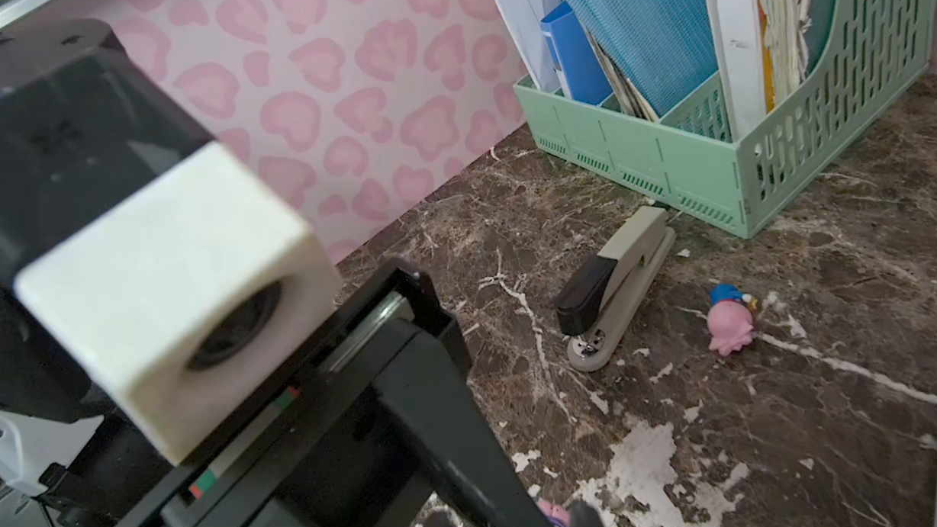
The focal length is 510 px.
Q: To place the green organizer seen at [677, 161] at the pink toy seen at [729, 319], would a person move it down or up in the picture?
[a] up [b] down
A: b
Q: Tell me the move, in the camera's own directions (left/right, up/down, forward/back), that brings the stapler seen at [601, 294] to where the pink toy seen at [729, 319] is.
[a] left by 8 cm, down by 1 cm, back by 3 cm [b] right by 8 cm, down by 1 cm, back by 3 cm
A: b
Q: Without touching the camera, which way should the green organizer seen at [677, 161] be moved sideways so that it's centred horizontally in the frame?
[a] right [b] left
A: b
